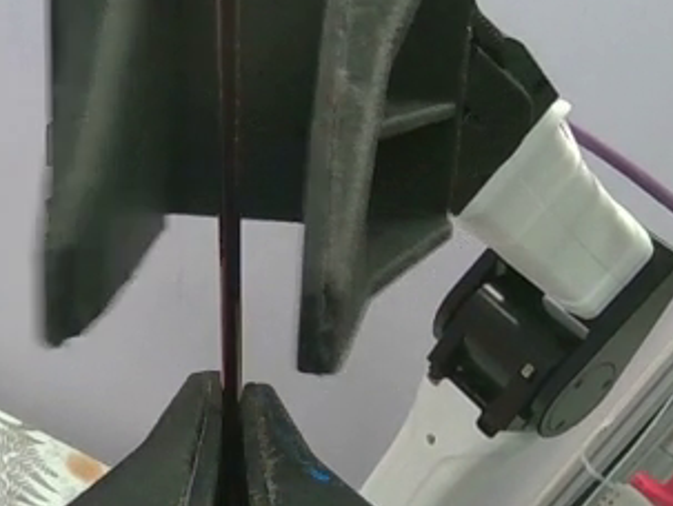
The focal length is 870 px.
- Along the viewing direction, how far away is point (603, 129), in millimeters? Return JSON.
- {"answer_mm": 786}
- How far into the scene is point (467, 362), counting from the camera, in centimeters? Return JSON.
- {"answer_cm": 52.9}
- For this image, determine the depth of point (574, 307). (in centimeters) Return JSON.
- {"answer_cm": 48.7}
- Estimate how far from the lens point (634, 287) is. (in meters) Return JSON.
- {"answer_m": 0.487}
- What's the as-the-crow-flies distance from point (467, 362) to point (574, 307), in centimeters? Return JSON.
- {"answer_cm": 7.5}
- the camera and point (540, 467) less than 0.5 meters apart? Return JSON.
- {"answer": false}
